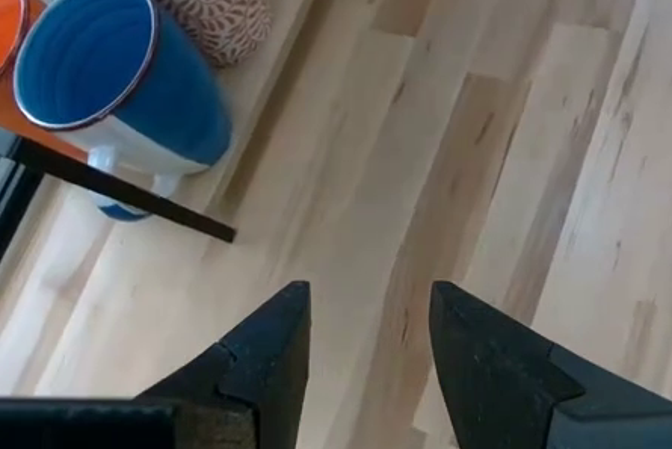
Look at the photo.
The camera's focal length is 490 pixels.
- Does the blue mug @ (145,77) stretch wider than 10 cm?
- no
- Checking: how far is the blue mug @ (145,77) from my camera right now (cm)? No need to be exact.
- approx. 23 cm
